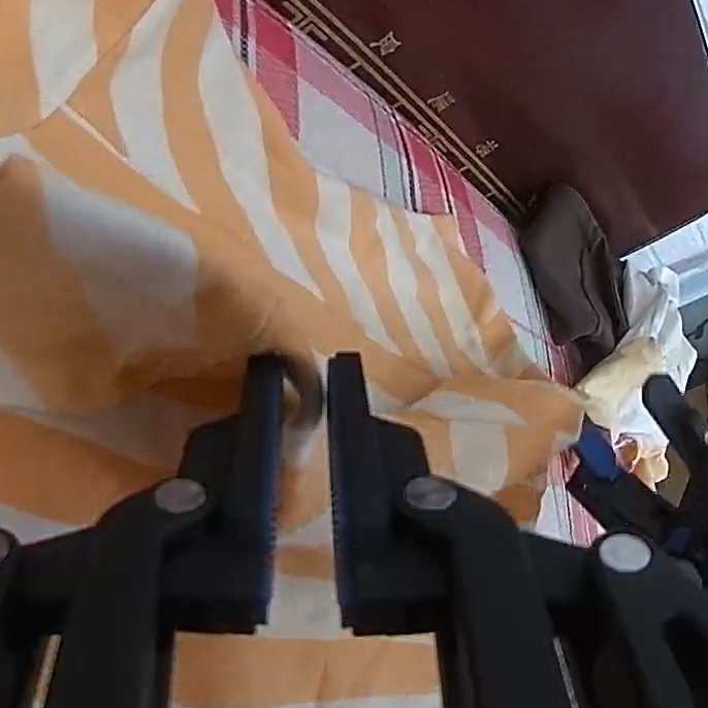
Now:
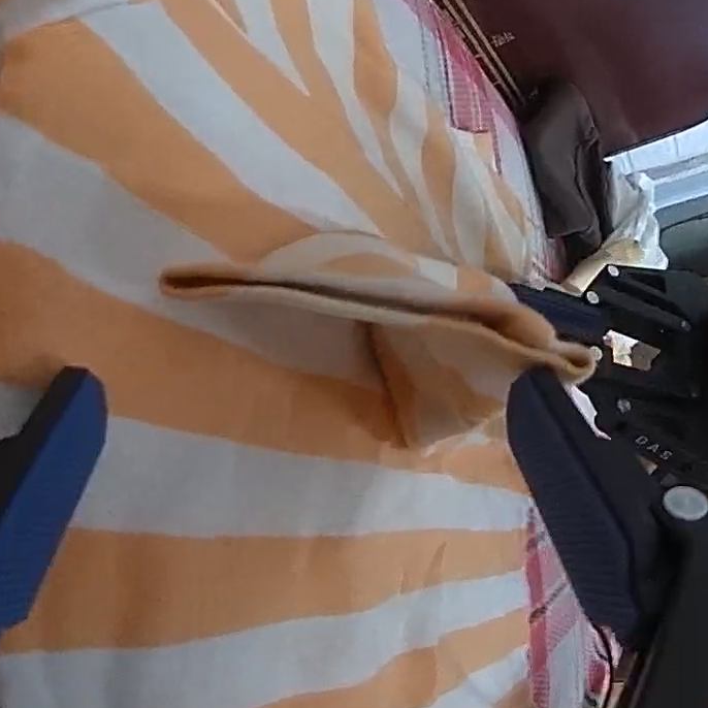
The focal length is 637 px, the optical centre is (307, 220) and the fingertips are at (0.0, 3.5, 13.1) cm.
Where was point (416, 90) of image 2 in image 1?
[344, 196]
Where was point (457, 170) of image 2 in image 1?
[389, 266]
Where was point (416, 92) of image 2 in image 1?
[343, 197]
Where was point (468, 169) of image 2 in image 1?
[398, 263]
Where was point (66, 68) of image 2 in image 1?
out of view
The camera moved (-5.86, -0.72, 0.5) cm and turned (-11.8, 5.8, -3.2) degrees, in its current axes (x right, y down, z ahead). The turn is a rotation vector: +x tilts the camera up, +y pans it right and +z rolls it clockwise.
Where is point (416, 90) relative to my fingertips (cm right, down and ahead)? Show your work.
Same point in image 1: (344, 196)
Lens distortion: small
Without the rotation = (344, 196) rotated by (11.8, -5.8, 3.2) degrees = (284, 62)
Shift in x = 284 - 416 = -132 px
Pixels from centre = 284 - 307 = -23 px
Depth = (focal length * move right - pixels from centre * move ahead) / shift = (637 * (-5.86) - (-23) * 0.5) / (-132) = (-3732.82 - (-11.5)) / (-132) = -3721.32 / (-132) = 28.2 cm
Right of the camera: about 4.9 cm
Down from the camera: about -5.9 cm
Offset = (right, down, depth) - fingertips = (4.9, -5.9, 28.2) - (0.0, 3.5, 13.1) = (4.9, -9.4, 15.1) cm
Between the fingers? no
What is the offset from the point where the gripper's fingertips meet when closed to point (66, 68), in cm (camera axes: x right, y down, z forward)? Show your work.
Same point in image 1: out of view, so can't triangulate
Estimated depth: about 12.5 cm
Right of the camera: about -5.1 cm
Down from the camera: about -3.2 cm
Offset = (right, down, depth) - fingertips = (-5.1, -3.2, 12.5) - (0.0, 3.5, 13.1) = (-5.1, -6.7, -0.6) cm
Between the fingers? no
